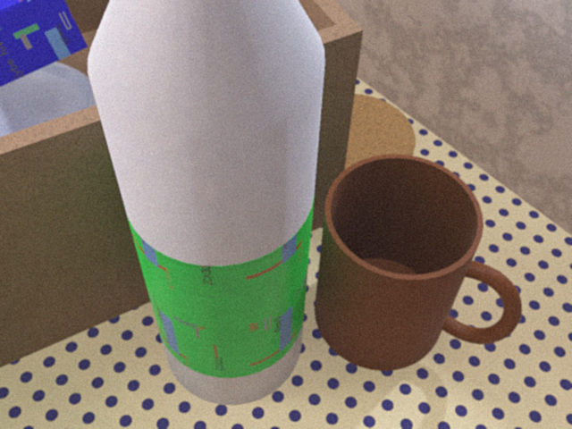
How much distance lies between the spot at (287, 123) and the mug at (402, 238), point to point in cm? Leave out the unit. 23.0
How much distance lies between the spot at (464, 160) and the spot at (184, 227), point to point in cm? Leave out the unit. 32.8
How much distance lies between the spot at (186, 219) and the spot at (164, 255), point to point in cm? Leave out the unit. 3.5
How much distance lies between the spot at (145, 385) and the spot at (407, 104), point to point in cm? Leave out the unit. 50.0
